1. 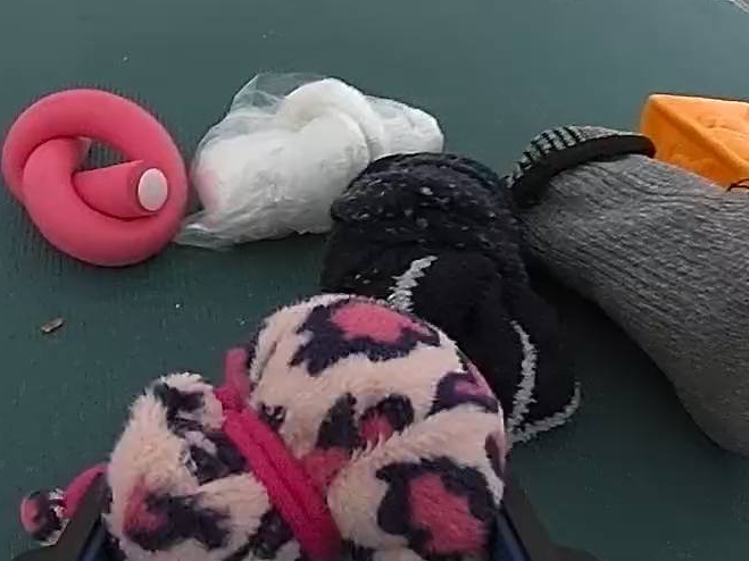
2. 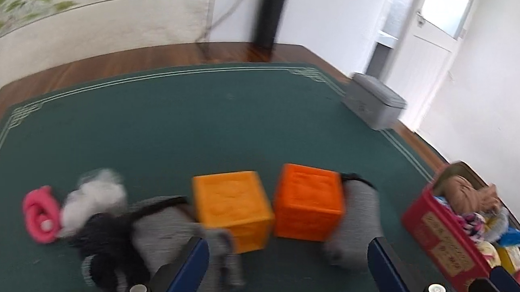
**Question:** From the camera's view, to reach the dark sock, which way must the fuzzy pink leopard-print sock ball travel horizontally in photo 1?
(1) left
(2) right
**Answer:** (2)

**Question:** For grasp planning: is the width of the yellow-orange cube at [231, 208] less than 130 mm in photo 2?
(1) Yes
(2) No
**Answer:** (1)

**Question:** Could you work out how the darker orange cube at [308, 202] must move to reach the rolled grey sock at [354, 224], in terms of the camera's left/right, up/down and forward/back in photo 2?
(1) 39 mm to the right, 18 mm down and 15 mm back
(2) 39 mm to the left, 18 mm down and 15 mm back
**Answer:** (1)

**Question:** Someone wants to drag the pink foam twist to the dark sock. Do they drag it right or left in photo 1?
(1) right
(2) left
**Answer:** (1)

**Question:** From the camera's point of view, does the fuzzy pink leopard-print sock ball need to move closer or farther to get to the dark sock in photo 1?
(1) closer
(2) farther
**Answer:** (2)

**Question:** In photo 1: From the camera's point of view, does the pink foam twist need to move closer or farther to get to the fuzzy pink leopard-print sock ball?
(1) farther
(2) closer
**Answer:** (2)

